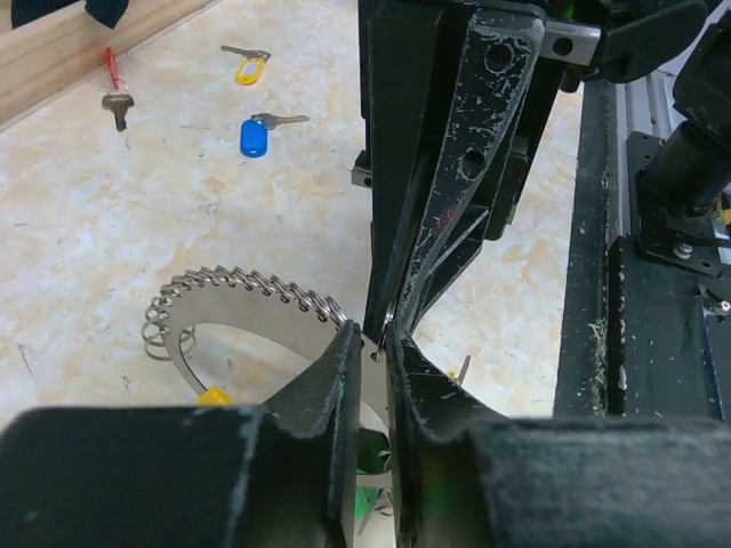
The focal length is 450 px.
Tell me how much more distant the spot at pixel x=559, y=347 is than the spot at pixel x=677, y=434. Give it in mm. 264
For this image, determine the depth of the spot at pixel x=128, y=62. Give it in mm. 426
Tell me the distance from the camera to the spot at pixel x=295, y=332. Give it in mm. 170
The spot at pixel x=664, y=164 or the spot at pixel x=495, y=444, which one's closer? spot at pixel x=495, y=444
